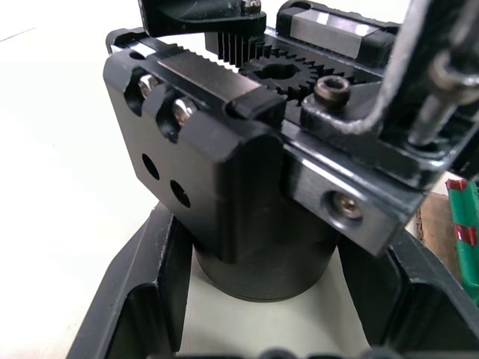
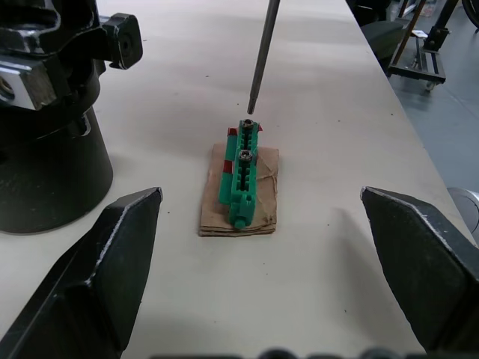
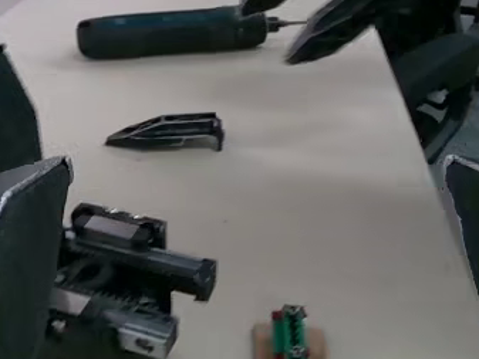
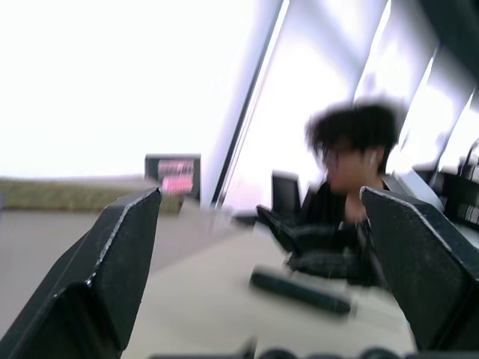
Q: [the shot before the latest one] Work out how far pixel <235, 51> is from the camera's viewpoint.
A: Somewhere near 51.5 cm.
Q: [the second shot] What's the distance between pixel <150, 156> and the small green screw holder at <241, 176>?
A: Roughly 4.5 cm in a straight line.
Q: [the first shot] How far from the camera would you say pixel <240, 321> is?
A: The depth is 8.4 cm.
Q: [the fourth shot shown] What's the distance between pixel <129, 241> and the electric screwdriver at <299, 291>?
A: My estimate is 46.9 cm.
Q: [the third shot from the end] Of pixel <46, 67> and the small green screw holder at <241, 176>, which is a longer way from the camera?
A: That would be the small green screw holder at <241, 176>.
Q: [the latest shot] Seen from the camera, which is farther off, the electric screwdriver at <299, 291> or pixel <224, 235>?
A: My answer is pixel <224, 235>.
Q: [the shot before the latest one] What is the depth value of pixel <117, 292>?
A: Close to 19.2 cm.
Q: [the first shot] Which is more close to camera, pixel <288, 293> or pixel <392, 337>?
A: Pixel <392, 337> is closer.
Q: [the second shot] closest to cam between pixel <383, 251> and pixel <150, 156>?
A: Pixel <383, 251> is in front.
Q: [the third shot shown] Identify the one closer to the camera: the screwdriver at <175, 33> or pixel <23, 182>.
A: Pretty sure it's pixel <23, 182>.
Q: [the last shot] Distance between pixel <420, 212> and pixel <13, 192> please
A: Roughly 57.7 cm in a straight line.
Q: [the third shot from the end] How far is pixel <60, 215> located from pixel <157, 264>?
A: Roughly 4.0 cm.
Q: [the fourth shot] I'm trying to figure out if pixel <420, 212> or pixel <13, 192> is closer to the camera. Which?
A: Looks like pixel <420, 212>.
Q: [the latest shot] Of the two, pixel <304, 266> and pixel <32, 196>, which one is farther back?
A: Pixel <32, 196> is further.
